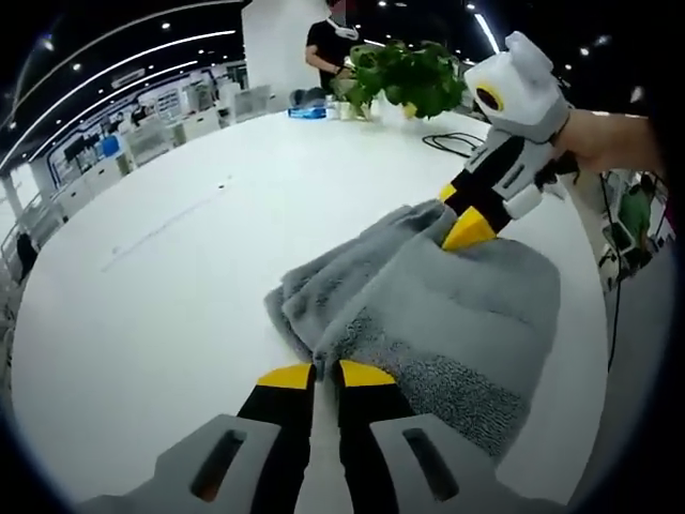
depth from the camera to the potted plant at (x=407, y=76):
0.404 m
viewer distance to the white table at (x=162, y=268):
0.194 m
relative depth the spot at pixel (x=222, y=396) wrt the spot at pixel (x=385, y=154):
-0.279 m
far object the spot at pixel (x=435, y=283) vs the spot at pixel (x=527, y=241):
the spot at pixel (x=527, y=241)
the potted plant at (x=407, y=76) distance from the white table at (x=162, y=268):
0.627 m
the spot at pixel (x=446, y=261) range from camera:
0.162 m
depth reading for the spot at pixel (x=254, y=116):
2.156 m
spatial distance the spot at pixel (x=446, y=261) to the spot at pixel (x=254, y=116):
2.816 m
